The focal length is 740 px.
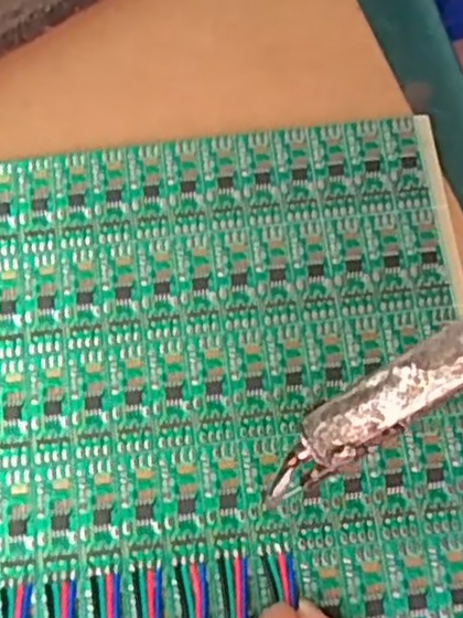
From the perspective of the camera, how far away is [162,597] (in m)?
0.207

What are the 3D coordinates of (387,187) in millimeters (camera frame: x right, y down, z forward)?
(50, -40, 242)

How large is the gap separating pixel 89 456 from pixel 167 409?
0.026m

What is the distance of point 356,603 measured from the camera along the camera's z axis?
209mm

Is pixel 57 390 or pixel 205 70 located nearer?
pixel 57 390

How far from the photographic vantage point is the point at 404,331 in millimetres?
231

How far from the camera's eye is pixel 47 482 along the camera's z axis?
21.4cm

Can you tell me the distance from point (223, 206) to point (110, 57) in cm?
6.9

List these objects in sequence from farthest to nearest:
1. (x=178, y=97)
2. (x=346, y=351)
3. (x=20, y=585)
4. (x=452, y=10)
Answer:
(x=452, y=10) > (x=178, y=97) > (x=346, y=351) > (x=20, y=585)

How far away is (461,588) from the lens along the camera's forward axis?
0.696ft

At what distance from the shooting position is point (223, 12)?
0.259 meters

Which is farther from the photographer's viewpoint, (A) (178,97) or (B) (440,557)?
(A) (178,97)

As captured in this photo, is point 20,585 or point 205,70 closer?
point 20,585

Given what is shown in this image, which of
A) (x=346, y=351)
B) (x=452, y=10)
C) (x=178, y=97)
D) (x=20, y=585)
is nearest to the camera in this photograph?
(x=20, y=585)

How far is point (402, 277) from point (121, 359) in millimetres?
91

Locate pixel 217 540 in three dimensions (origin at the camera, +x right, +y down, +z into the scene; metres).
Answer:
(-0.004, 0.065, 0.212)

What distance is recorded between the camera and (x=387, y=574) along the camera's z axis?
212mm

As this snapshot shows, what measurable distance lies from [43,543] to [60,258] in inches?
3.33

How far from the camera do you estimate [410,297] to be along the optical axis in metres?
0.234

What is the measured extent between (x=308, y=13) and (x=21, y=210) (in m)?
0.122

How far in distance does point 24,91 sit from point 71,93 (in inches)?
0.62

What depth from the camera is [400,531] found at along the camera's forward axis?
8.50 inches

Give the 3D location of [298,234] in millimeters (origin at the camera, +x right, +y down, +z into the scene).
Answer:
(21, -24, 237)
